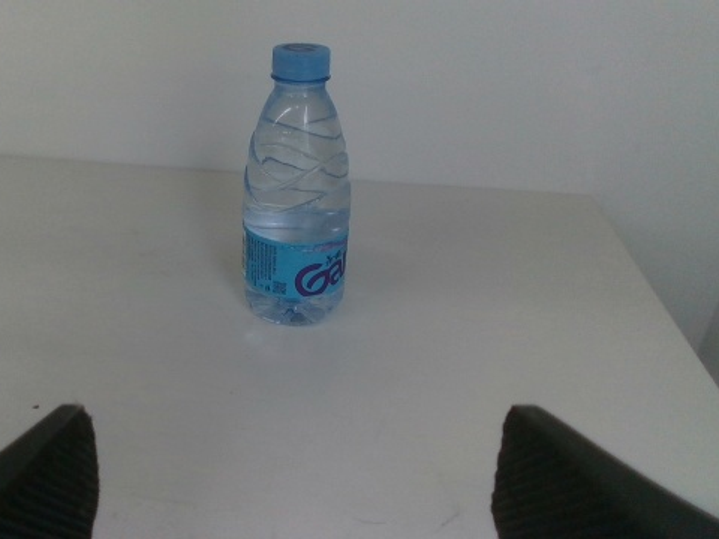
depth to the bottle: 0.38m
